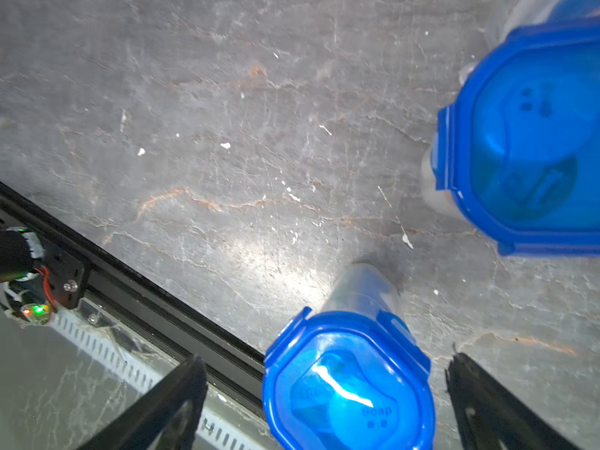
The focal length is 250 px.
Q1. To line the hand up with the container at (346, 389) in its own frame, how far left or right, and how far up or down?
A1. 0.8 cm to the right, then 3.0 cm down

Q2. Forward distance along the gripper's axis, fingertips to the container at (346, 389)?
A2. approximately 1.1 cm

